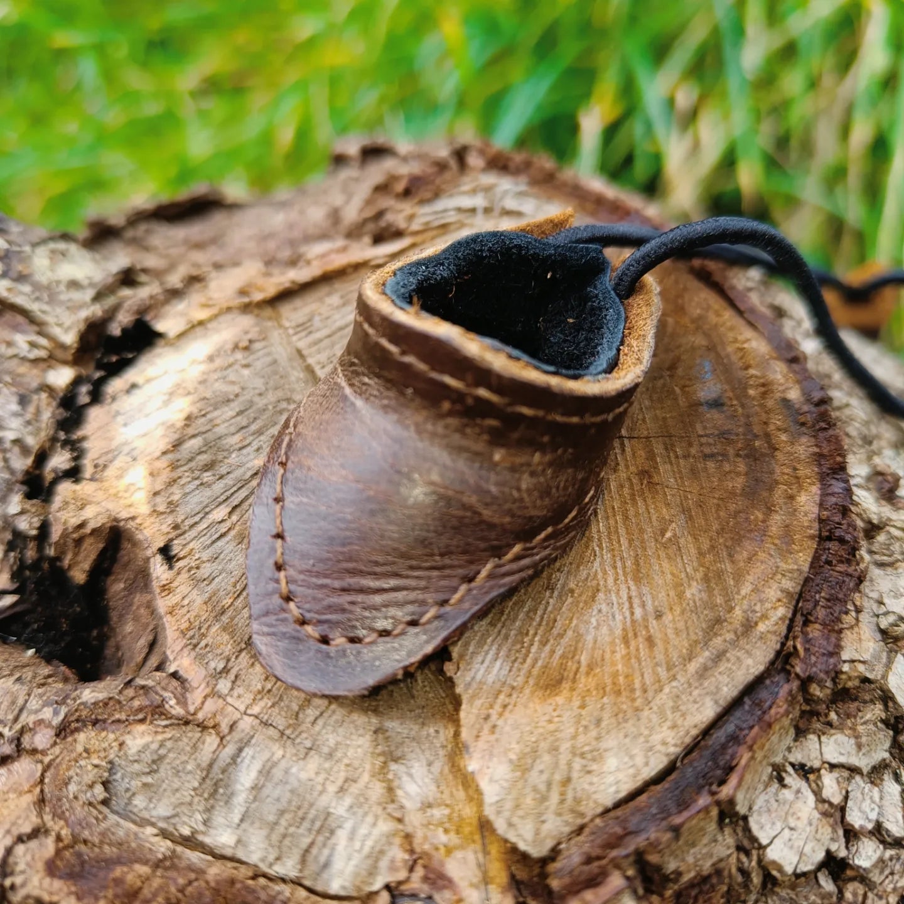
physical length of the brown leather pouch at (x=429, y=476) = 0.060 m.
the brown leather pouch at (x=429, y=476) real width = 0.032 m.
